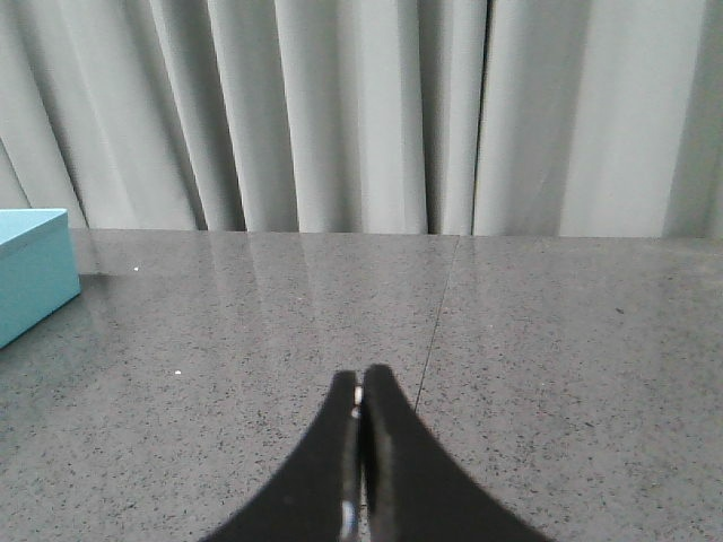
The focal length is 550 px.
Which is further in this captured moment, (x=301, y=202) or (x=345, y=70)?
(x=301, y=202)

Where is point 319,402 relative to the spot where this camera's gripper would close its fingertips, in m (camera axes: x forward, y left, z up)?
(0.322, 0.034, -0.082)

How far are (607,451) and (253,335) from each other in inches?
12.53

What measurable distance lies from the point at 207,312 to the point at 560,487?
38.6cm

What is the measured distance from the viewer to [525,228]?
0.737 m

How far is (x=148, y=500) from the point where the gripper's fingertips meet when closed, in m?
0.308

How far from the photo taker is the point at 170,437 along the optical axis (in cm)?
41.5

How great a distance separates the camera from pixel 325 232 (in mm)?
798

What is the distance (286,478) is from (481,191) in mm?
666

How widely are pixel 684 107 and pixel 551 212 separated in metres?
0.189

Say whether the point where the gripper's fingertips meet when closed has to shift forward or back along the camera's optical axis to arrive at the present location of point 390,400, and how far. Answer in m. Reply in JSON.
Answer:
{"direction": "back", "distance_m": 0.020}

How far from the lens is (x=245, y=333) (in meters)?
0.544

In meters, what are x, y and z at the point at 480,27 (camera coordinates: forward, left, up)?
(0.631, -0.138, 0.259)

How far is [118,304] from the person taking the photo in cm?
62.6

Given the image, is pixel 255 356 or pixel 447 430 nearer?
pixel 447 430

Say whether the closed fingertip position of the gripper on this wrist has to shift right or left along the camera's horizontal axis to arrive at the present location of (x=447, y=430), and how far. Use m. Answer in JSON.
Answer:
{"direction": "right", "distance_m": 0.061}

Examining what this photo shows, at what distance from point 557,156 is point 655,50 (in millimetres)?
155

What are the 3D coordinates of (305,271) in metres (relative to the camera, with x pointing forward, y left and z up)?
(0.664, 0.063, -0.016)

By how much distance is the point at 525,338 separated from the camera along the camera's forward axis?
19.60 inches

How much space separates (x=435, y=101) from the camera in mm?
695

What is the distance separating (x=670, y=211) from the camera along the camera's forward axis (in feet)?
2.184

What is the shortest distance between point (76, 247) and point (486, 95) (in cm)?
59.8

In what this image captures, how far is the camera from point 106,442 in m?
0.416

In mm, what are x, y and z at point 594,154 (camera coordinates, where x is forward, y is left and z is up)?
(685, -289, 127)

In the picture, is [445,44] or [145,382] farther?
[445,44]

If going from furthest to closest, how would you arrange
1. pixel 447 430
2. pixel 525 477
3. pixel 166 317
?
pixel 166 317, pixel 447 430, pixel 525 477

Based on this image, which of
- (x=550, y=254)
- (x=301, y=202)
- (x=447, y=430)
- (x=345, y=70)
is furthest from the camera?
(x=301, y=202)
